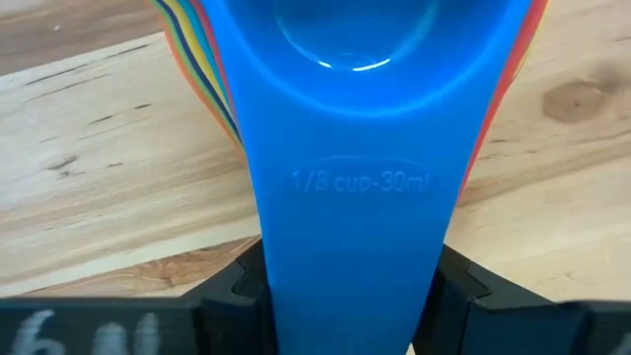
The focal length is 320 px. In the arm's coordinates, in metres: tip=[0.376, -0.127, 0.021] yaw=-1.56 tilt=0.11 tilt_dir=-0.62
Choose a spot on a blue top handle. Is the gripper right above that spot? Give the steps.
Blue top handle: pixel (351, 227)
Where the gripper would land: (347, 235)
Gap right in the picture ≈ -0.006 m
Gap up in the picture ≈ 0.022 m
Picture right, in the arm's axes = (cos(yaw), sin(yaw)) = (cos(-1.56), sin(-1.56)) = (0.011, -1.000)
Picture up, in the arm's axes = (-sin(yaw), cos(yaw)) = (1.000, 0.011)
Move = gap right × picture right + gap up × picture up = -0.006 × (0.011, -1.000) + 0.022 × (1.000, 0.011) = (0.022, 0.006) m
Goal = tip + move = (0.376, -0.127) + (0.022, 0.006) = (0.398, -0.121) m
Distance to move = √(0.022² + 0.006²) = 0.023 m
Lined up (within 0.02 m)? 0.023 ≥ 0.02, so no
